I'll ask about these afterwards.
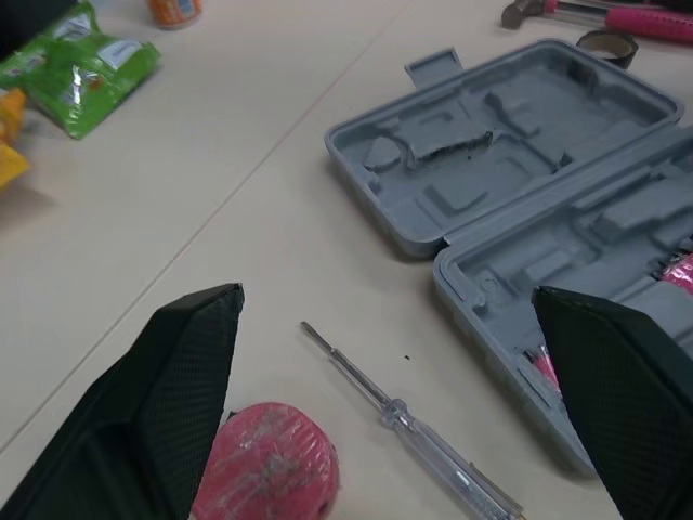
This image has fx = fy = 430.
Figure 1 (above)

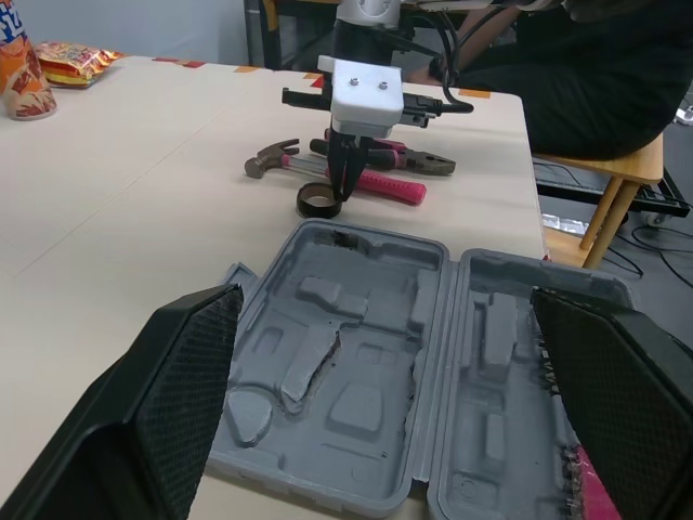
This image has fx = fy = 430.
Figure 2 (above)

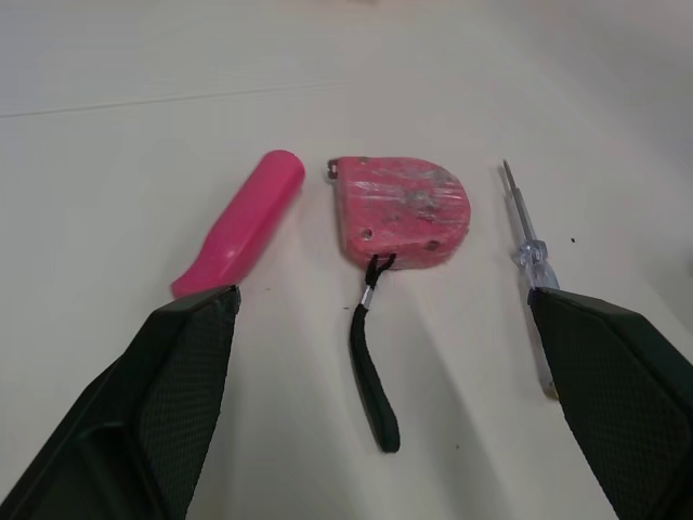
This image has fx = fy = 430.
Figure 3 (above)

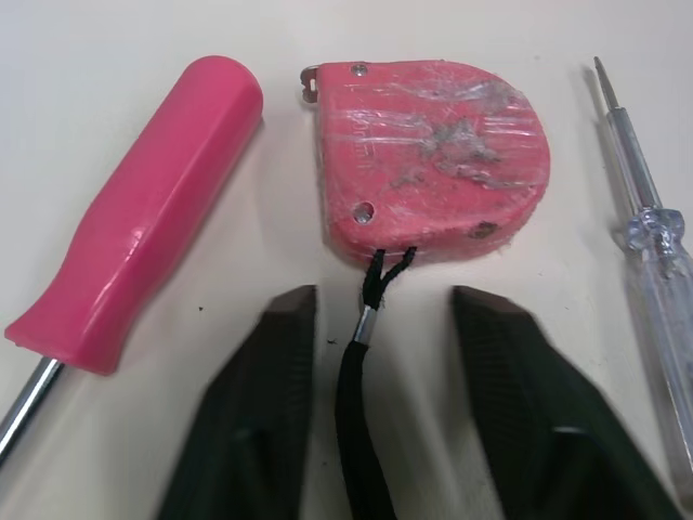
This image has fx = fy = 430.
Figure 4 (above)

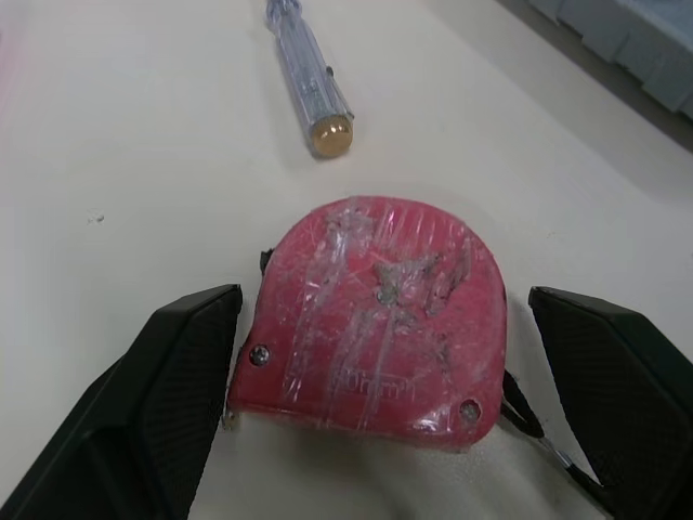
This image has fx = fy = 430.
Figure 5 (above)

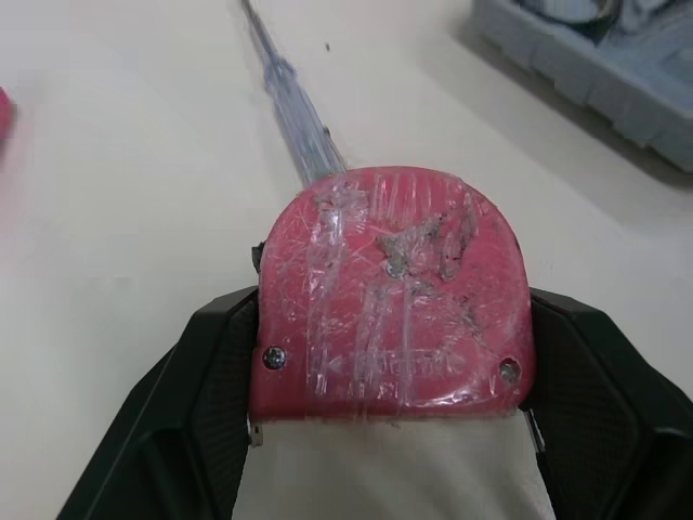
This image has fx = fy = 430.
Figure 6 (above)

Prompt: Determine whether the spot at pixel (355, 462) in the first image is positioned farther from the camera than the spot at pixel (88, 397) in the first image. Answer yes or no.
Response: Yes.

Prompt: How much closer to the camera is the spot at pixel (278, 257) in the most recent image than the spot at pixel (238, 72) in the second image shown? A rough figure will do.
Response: 61 cm.

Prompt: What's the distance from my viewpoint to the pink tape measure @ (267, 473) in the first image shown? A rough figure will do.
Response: 17 cm.

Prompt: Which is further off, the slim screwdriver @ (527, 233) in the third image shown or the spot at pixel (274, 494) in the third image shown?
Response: The slim screwdriver @ (527, 233) in the third image shown.

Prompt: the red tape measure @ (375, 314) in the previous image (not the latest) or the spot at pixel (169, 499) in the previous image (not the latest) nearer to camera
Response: The spot at pixel (169, 499) in the previous image (not the latest).

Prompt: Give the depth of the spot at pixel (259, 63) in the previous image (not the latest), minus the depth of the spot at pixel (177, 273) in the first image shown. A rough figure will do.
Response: -12 cm.

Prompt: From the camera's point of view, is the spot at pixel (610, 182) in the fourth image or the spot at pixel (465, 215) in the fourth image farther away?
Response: The spot at pixel (610, 182) in the fourth image.

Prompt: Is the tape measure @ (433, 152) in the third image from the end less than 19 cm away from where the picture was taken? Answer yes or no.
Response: Yes.

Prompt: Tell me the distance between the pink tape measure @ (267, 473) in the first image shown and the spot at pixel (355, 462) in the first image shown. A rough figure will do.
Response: 4 cm.

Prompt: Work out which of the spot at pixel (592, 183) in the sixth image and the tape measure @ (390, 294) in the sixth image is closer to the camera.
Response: The tape measure @ (390, 294) in the sixth image.

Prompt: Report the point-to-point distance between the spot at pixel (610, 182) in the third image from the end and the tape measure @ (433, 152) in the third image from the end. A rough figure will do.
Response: 5 cm.

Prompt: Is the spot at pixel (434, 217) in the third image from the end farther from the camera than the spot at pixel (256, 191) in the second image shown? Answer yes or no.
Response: No.

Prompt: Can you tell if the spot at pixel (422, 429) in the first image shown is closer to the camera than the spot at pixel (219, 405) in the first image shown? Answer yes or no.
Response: No.

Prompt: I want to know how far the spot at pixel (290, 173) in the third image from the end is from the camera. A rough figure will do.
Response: 11 cm.

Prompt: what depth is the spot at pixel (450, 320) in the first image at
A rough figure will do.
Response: 22 cm.

